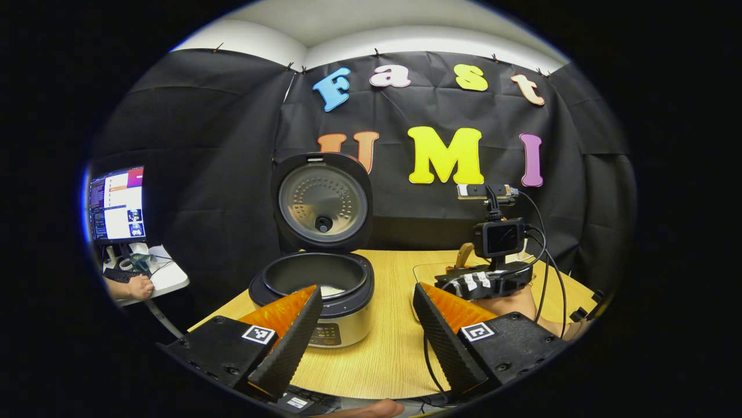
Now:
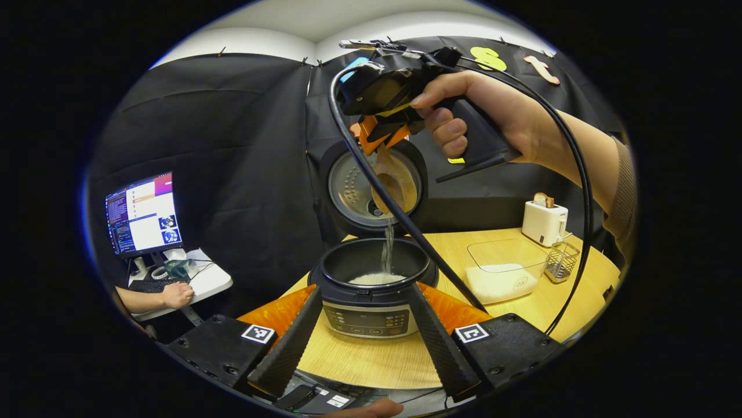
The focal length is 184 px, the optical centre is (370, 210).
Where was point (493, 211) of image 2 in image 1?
[449, 231]
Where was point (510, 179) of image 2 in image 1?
[470, 201]
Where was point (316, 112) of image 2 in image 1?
[289, 120]
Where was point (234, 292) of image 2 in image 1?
[190, 291]
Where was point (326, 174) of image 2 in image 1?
[277, 187]
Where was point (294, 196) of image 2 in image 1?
[255, 203]
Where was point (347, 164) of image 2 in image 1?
[299, 179]
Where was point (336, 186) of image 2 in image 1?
[286, 199]
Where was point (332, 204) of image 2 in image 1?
[281, 215]
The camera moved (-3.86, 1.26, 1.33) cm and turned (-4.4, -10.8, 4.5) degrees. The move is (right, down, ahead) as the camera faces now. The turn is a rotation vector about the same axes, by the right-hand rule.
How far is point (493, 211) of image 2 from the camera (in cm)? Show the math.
Same point in image 1: (449, 231)
Lens distortion: too large to triangulate
Estimated depth ≈ 67.2 cm
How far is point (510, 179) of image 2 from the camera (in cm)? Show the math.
Same point in image 1: (470, 201)
Lens distortion: too large to triangulate
Estimated depth ≈ 59.2 cm
